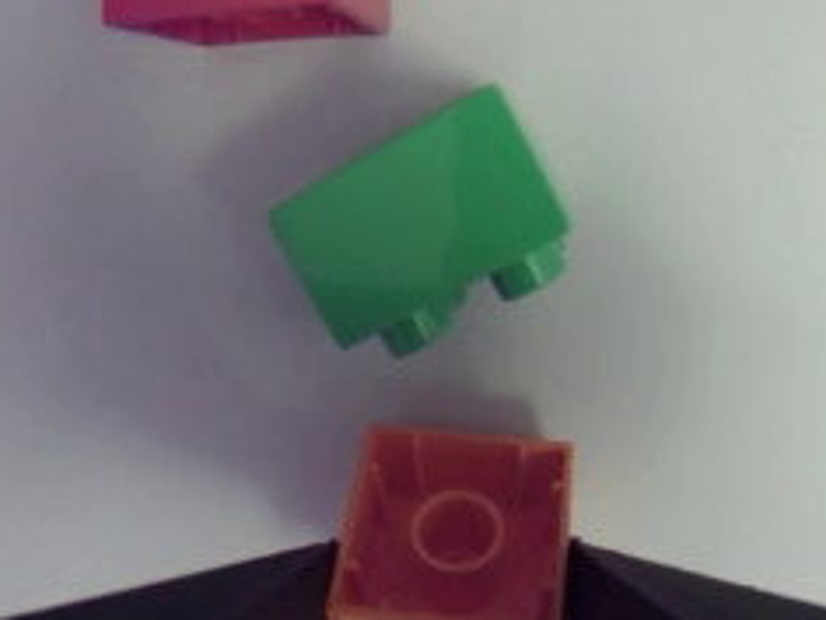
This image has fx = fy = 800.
Input: What's the depth to the orange brick at (449, 551)?
Output: 13.3 cm
Input: Give me the longest visible dimension of the green brick at (418, 218).
Output: 3.1 cm
Input: will need to grip the green brick at (418, 218), how wide is it
Output: 2.0 cm
